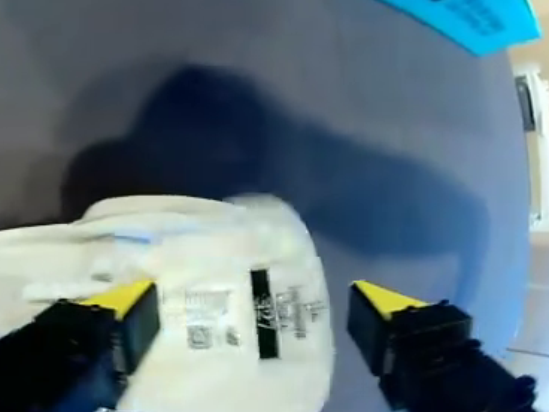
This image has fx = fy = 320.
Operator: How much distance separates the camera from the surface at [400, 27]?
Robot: about 30.1 cm
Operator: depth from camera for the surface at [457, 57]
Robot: about 38.0 cm
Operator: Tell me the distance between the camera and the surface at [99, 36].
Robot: about 14.9 cm
